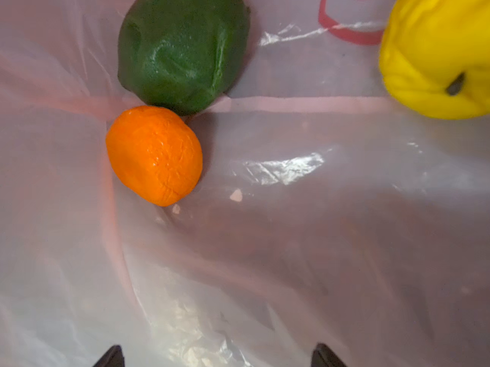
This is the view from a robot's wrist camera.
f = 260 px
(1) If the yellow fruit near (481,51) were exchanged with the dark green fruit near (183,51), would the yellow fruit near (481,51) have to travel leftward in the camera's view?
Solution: yes
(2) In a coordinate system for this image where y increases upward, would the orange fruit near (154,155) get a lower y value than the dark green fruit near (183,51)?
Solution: yes
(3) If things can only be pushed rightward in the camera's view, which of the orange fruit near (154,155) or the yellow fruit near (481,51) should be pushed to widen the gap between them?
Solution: the yellow fruit
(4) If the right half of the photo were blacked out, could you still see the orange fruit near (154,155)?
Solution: yes
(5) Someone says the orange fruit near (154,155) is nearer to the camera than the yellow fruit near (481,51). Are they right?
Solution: no
